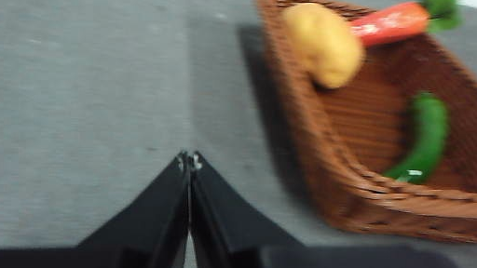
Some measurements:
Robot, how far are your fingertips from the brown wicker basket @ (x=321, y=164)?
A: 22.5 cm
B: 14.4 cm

B

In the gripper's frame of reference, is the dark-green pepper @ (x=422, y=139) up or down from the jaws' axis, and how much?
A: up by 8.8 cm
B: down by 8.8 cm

B

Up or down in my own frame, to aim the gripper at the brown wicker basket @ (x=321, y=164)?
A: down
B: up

A

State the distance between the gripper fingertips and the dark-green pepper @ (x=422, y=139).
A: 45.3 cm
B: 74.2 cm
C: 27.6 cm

C

